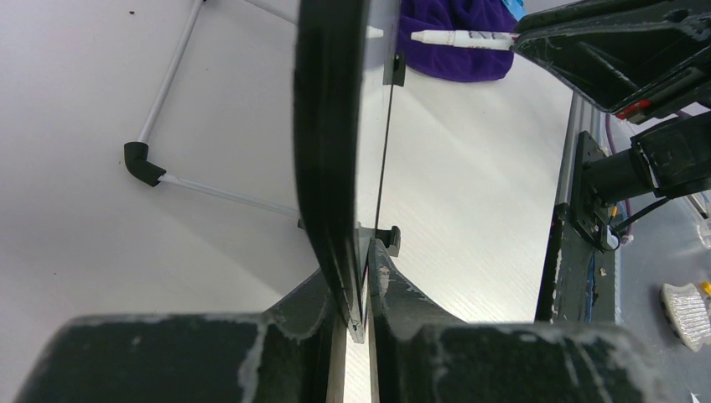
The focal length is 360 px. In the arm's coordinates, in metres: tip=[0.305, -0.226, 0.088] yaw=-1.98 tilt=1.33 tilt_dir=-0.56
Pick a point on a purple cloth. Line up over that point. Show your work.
Purple cloth: pixel (463, 65)
Spot straight below the gripper: (283, 282)
Offset right in the picture ~ 0.186 m
Offset up in the picture ~ 0.256 m
Picture right, in the arm's axes = (cos(yaw), sin(yaw)) = (cos(-1.98), sin(-1.98)) = (-0.398, -0.917)
Picture up, in the arm's axes = (-sin(yaw), cos(yaw)) = (0.917, -0.398)
Move = offset right * picture right + offset up * picture up = 0.186 * (-0.398, -0.917) + 0.256 * (0.917, -0.398) = (0.161, -0.272) m
Target = tip + move = (0.305, -0.226) + (0.161, -0.272) = (0.466, -0.498) m
Length of the move = sqrt(0.161**2 + (-0.272)**2) = 0.316 m
Lined up before moving (within 0.02 m)? 0.316 >= 0.02, so no
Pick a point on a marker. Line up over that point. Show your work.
Marker: pixel (482, 39)
Spot straight below the gripper: (283, 282)
Offset right in the picture ~ 0.088 m
Offset up in the picture ~ 0.149 m
Picture right, in the arm's axes = (cos(yaw), sin(yaw)) = (cos(-1.98), sin(-1.98)) = (-0.398, -0.917)
Picture up, in the arm's axes = (-sin(yaw), cos(yaw)) = (0.917, -0.398)
Move = offset right * picture right + offset up * picture up = 0.088 * (-0.398, -0.917) + 0.149 * (0.917, -0.398) = (0.102, -0.140) m
Target = tip + move = (0.305, -0.226) + (0.102, -0.140) = (0.407, -0.366) m
Length of the move = sqrt(0.102**2 + (-0.140)**2) = 0.173 m
Lined up before moving (within 0.02 m)? 0.173 >= 0.02, so no
